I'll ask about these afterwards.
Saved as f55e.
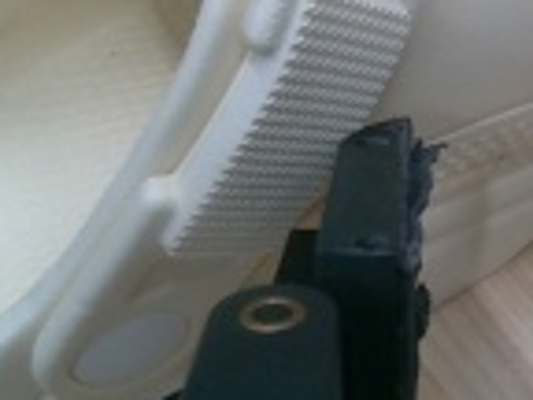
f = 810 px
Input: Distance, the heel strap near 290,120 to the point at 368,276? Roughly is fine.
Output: 2 centimeters
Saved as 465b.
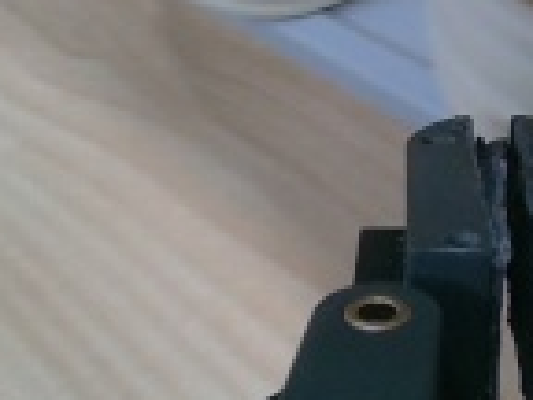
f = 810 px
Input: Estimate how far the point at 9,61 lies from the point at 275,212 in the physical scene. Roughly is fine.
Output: 10 centimeters
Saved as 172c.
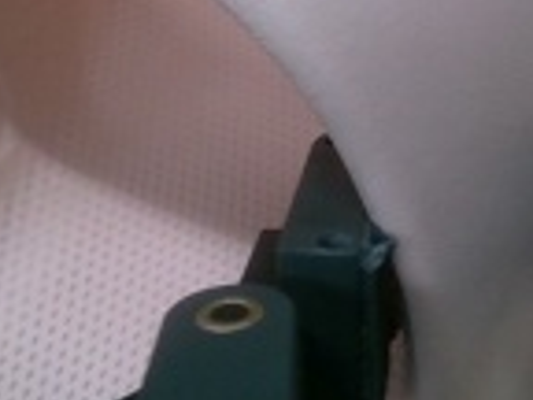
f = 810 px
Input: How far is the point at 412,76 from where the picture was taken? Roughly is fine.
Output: 7 centimeters
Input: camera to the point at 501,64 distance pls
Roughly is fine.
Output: 8 centimeters
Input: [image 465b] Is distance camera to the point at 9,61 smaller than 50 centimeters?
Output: Yes
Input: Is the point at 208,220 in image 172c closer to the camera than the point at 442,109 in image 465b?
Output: Yes
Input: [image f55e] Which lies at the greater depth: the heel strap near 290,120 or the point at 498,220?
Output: The point at 498,220
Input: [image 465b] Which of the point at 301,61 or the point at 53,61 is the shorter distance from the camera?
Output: The point at 301,61
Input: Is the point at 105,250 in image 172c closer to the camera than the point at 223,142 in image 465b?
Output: Yes
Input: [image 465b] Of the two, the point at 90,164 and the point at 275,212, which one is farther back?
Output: The point at 90,164
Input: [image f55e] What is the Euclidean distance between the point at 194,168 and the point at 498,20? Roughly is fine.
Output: 4 centimeters
